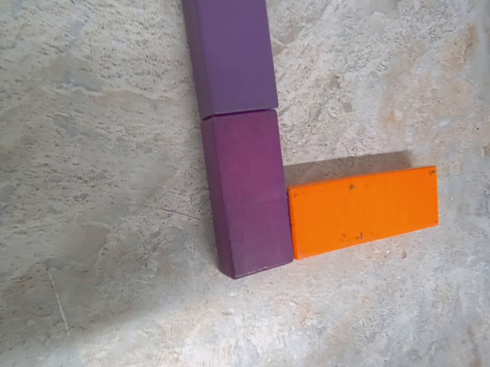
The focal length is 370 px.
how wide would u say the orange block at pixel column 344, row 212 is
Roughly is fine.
28 mm
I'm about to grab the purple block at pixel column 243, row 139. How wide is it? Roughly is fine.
30 mm
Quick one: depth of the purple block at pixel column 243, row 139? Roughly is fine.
137 mm
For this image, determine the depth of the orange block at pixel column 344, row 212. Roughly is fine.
158 mm
